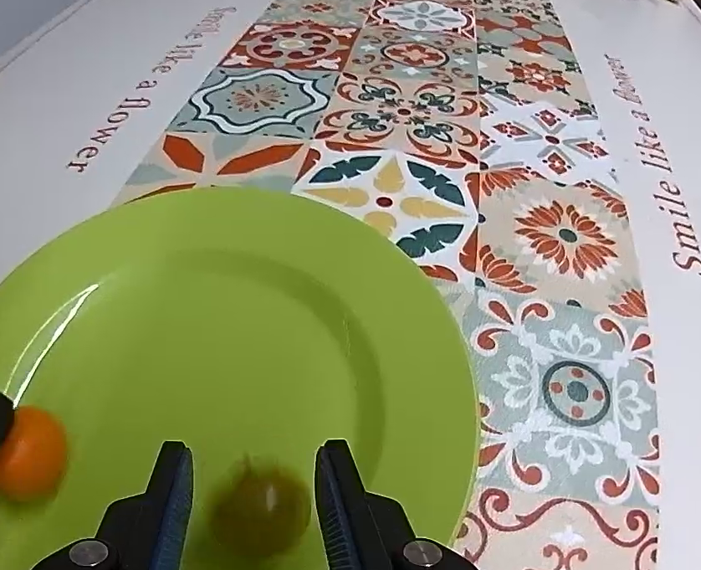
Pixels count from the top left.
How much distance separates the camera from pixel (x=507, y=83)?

From where the picture was taken, pixel (x=507, y=83) is about 35.6 centimeters away.

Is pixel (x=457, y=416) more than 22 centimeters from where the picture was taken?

Nope.

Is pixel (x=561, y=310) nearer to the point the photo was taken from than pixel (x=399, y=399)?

Nope.

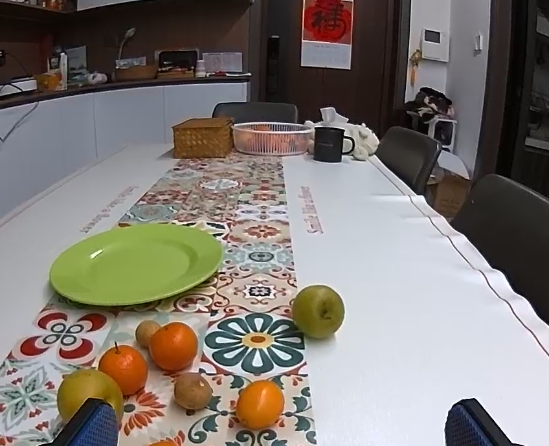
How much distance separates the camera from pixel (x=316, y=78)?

From where the picture was taken, pixel (x=316, y=78) is about 253.4 centimeters away.

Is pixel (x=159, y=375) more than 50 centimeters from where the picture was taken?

Nope.

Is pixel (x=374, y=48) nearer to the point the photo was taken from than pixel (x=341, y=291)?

Nope.

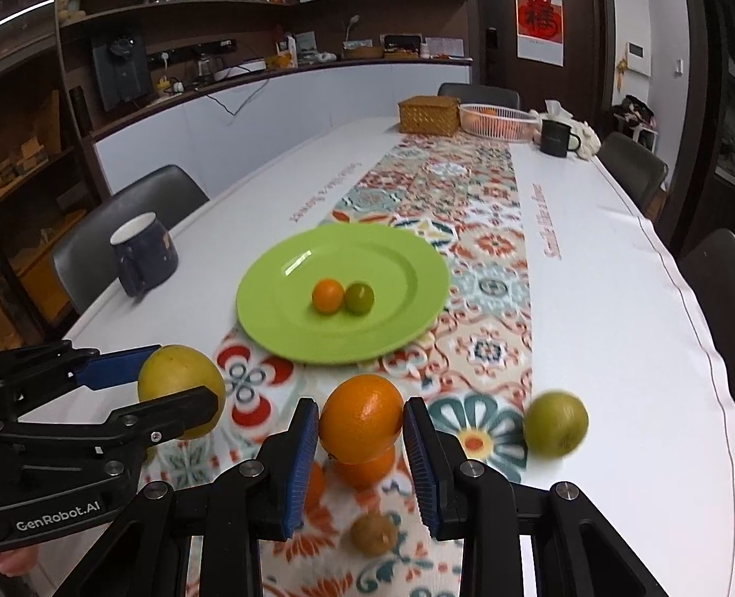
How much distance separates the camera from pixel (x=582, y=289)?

From where the picture was taken, pixel (x=582, y=289) is about 32.5 centimeters away.

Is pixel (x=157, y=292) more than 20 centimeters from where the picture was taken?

Yep.

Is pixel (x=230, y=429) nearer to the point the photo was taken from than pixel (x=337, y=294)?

Yep.

